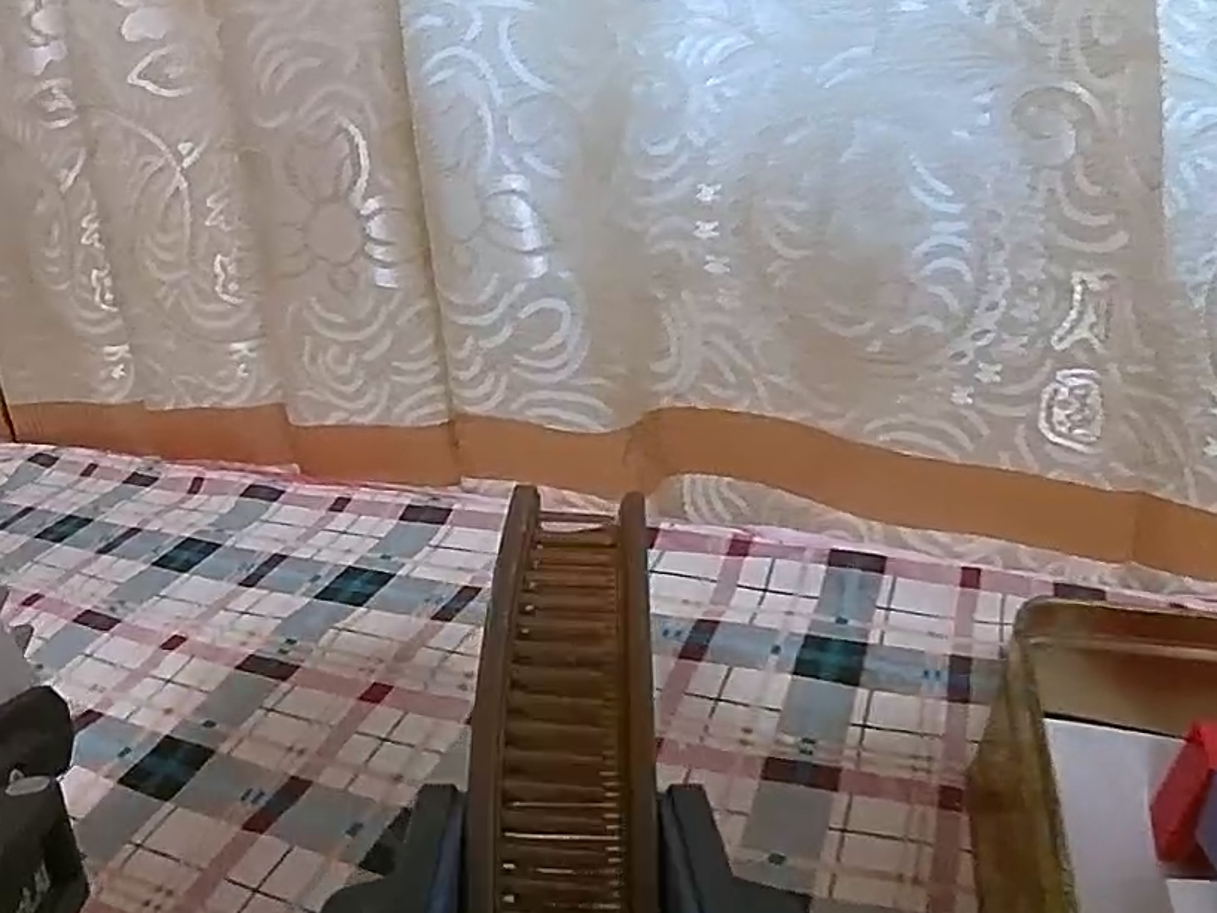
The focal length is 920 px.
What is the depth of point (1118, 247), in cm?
24.4
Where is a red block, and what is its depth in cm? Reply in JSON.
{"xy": [1216, 744], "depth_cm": 16.9}
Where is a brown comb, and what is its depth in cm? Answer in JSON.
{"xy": [563, 736], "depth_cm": 12.1}
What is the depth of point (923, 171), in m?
0.267
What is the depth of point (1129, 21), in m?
0.200
